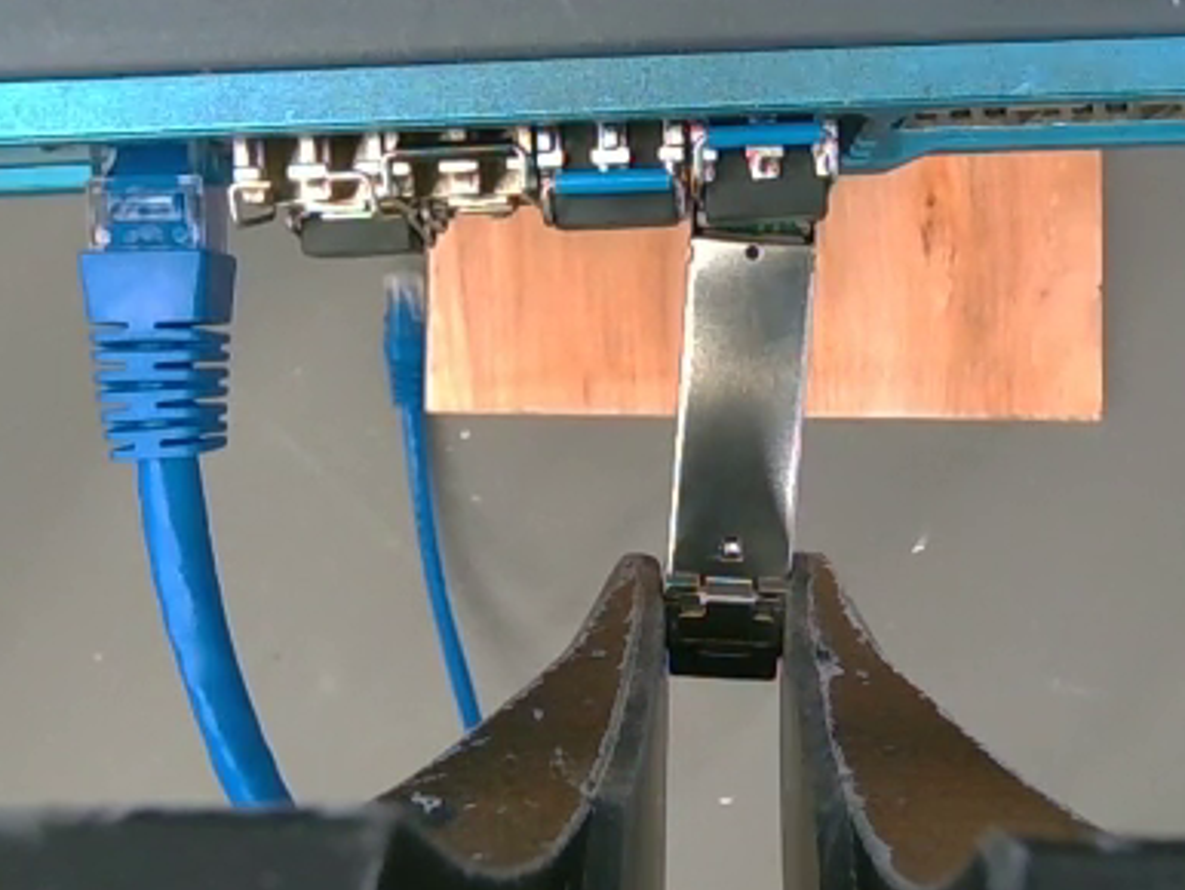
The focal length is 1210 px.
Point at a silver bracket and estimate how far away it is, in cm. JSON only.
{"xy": [747, 311], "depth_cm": 12.8}
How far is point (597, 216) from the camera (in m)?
0.114
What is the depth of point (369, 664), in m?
0.393
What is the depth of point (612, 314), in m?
0.391
